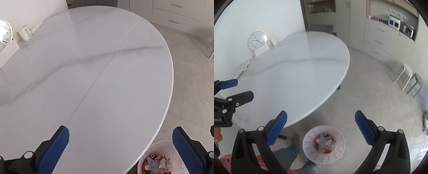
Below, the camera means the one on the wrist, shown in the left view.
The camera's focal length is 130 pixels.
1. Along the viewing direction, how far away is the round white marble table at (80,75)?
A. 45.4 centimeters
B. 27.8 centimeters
A. 45.4 centimeters
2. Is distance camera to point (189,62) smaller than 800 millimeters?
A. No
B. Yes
A. No
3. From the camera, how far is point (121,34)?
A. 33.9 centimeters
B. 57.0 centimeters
B. 57.0 centimeters
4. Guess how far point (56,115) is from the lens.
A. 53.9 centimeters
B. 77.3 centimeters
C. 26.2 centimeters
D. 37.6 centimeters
D. 37.6 centimeters
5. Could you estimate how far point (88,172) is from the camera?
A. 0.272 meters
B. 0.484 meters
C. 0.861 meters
A. 0.272 meters
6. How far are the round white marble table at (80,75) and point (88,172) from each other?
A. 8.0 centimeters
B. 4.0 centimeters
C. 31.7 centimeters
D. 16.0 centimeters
C. 31.7 centimeters
